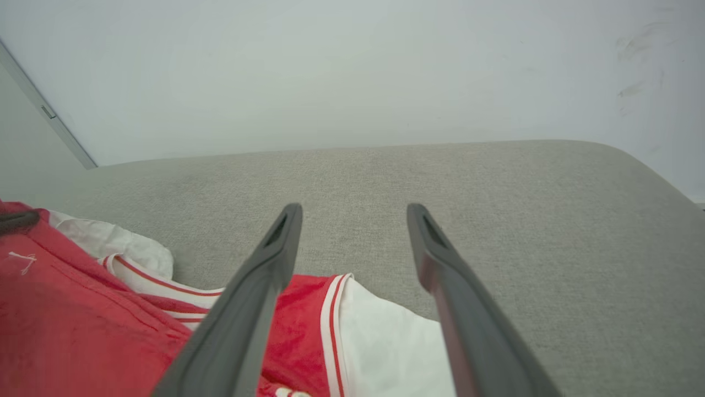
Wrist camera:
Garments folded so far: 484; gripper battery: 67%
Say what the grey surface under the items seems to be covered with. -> It seems to be covered with a woven fabric.
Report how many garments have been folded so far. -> So far, 484 garments have been folded.
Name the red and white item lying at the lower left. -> It looks like a piece of clothing, possibly a jacket.
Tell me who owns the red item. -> I can't tell from the photo.
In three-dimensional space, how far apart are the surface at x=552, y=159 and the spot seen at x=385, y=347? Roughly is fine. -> About 360 millimeters apart.
